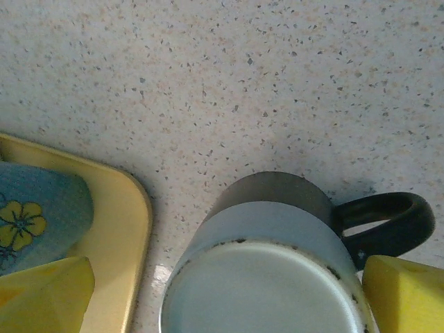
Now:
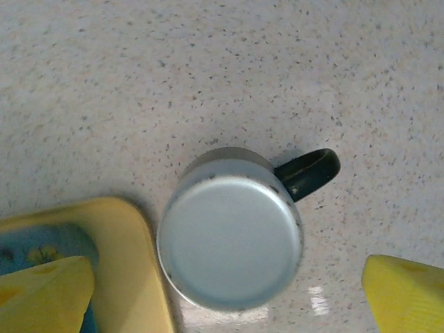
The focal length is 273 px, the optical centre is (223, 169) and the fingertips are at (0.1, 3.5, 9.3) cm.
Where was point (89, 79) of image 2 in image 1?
[165, 41]
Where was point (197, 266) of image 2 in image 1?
out of view
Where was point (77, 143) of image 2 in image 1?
[123, 103]
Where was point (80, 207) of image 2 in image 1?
[96, 168]
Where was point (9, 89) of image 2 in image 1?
[86, 17]
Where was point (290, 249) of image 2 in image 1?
out of view
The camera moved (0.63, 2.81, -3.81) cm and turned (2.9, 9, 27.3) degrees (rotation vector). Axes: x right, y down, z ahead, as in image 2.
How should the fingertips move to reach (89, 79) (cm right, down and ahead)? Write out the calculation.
Same point in image 1: (165, 41)
Lens distortion: small
Without the rotation = (165, 41) rotated by (-2.9, -9, -27.3) degrees = (69, 102)
Disparity in y = 102 − 79 = 23 px
Pixels from centre = 102 − 169 = -67 px
Depth = (focal length × move down − pixels from centre × move ahead) ÷ disparity = (273 × 2.81 − (-67) × (-3.81)) ÷ 23 = (767.13 − 255.27) ÷ 23 = 511.86 ÷ 23 = 22.3 cm
Right of the camera ≈ -11.1 cm
Down from the camera ≈ -7.4 cm
From the fingertips = (right, down, depth) − fingertips = (-11.1, -7.4, 22.3) − (0.1, 3.5, 9.3) = (-11.2, -10.9, 13.0) cm
If I closed now, would that point be between the fingertips? no
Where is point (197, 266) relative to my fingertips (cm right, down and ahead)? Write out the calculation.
Same point in image 1: out of view, so can't triangulate
Estimated depth ≈ 12.5 cm
Right of the camera = (x − centre x) × depth ÷ focal length = (197 − 223) × 12.5 ÷ 273 = -1.2 cm
Down from the camera = (y − centre y) × depth ÷ focal length = (266 − 169) × 12.5 ÷ 273 = 4.4 cm
From the fingertips = (right, down, depth) − fingertips = (-1.2, 4.4, 12.5) − (0.1, 3.5, 9.3) = (-1.3, 0.9, 3.2) cm
If I closed now, would that point be between the fingertips? no
